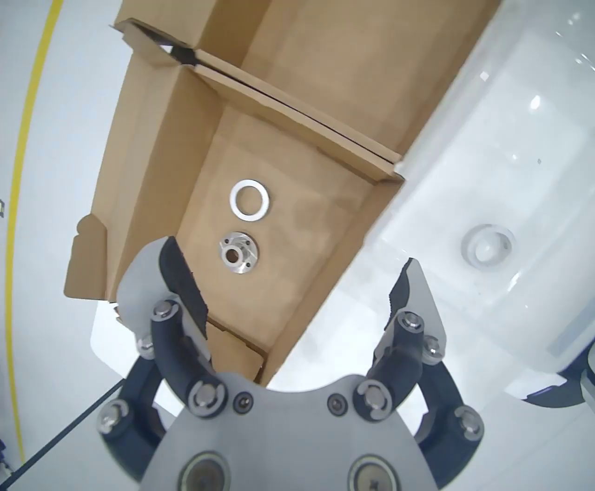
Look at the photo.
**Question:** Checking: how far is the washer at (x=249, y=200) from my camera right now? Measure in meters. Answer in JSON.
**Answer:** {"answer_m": 0.279}

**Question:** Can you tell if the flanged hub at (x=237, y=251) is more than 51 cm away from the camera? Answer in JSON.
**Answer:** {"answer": false}

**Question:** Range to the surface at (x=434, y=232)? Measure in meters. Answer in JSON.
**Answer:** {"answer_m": 0.246}

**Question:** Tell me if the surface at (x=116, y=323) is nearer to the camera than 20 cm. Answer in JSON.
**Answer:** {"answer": false}

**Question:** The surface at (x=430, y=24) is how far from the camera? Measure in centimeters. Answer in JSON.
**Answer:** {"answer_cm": 20.0}

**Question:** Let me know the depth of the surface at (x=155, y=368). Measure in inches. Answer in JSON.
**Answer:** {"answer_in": 3.1}

